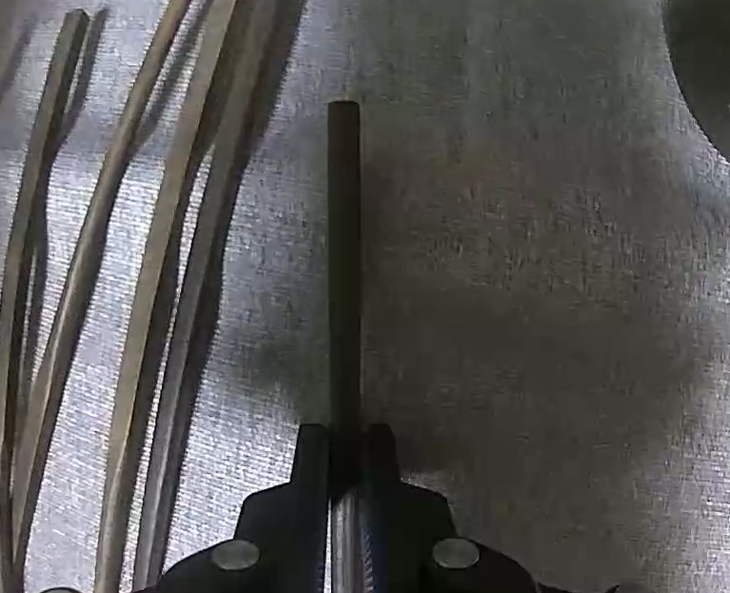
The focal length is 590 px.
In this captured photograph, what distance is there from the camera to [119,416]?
133 millimetres

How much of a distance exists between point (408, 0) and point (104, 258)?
0.100m

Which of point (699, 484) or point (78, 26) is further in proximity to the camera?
point (78, 26)

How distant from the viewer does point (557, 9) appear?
0.410 feet

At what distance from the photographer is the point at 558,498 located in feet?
0.399

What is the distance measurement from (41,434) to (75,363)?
0.023 m

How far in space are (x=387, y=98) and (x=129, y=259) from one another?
0.074 metres

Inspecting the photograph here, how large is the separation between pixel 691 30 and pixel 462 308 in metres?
0.085

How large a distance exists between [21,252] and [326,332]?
0.087 m

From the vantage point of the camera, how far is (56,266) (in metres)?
0.140

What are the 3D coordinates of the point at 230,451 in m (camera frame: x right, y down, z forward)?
(-0.031, 0.037, 0.132)

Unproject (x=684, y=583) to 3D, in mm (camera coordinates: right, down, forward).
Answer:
(79, 71, 116)

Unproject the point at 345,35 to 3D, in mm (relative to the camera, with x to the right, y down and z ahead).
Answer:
(-4, -63, 132)

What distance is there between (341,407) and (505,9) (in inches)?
3.99

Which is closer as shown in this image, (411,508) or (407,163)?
(411,508)

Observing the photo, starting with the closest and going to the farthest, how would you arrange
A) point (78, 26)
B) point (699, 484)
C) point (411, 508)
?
point (411, 508), point (699, 484), point (78, 26)

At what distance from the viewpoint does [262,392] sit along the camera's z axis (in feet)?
0.431

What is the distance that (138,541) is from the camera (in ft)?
0.426

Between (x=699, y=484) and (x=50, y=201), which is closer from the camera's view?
(x=699, y=484)

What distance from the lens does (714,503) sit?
0.116m

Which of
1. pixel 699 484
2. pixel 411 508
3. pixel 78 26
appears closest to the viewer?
pixel 411 508

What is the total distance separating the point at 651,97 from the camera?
4.77 inches

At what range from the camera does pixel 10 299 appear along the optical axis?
0.457ft
